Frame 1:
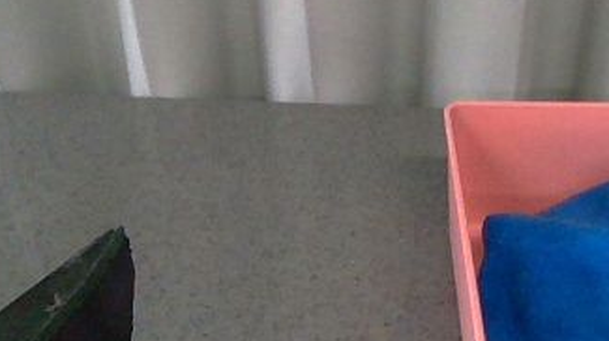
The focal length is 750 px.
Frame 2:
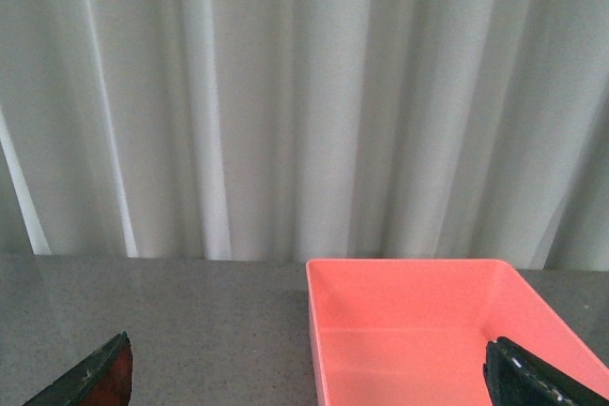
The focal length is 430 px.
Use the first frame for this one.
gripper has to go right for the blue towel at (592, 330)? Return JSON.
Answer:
{"answer": true}
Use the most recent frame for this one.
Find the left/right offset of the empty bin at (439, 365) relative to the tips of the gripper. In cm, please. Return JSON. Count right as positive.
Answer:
{"right_cm": 19.1}
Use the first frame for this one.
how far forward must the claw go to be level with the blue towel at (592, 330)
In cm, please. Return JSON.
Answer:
{"answer_cm": 19.3}
